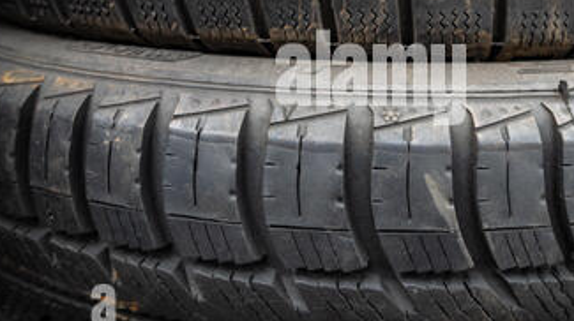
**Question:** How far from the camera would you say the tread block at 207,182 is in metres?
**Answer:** around 0.178 m

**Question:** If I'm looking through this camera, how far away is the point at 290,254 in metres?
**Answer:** around 0.180 m

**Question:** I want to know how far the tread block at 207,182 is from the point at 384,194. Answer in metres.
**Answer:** around 0.049 m

